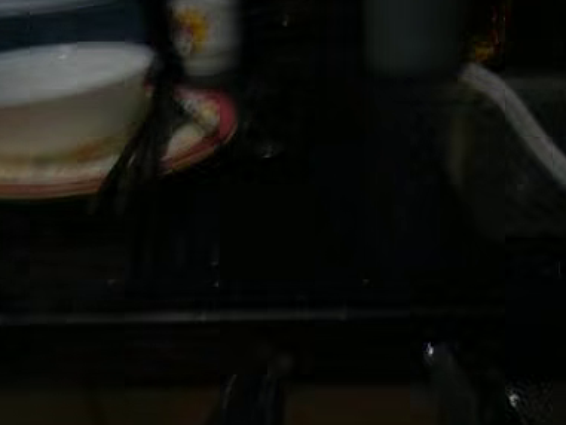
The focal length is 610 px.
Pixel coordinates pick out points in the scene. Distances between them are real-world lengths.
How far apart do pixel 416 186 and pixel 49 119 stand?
24.0 centimetres

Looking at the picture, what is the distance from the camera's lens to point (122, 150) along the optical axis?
1.368 ft

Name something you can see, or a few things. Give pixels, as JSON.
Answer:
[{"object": "bowl", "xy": [33, 95]}]

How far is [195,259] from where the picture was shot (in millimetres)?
322

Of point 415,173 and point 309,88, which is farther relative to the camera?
point 309,88

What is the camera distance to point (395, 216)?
356 mm

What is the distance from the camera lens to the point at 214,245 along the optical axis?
13.16 inches

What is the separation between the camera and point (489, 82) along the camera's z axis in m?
0.666

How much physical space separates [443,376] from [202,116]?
403 millimetres

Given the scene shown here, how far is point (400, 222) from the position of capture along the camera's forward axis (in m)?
0.349

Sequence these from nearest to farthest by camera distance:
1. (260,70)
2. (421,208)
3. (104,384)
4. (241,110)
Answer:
(104,384), (421,208), (241,110), (260,70)

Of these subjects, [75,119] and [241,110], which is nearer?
[75,119]

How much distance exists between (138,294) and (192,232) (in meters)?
0.065

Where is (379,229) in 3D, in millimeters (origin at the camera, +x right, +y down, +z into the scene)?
(56, 10, 341)

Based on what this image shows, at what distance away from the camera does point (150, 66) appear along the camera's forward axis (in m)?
0.456

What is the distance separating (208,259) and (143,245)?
43 millimetres

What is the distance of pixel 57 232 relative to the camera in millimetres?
360

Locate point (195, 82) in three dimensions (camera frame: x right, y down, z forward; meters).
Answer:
(-0.095, -0.143, 0.680)
